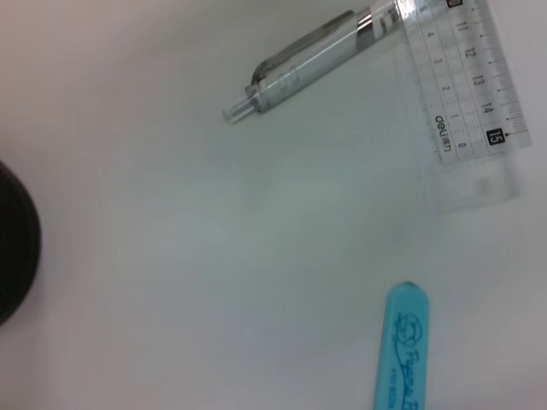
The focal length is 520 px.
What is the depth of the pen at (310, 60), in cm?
20.3
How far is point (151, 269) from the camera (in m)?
0.206
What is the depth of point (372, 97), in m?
0.200
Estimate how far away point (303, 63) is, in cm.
19.3
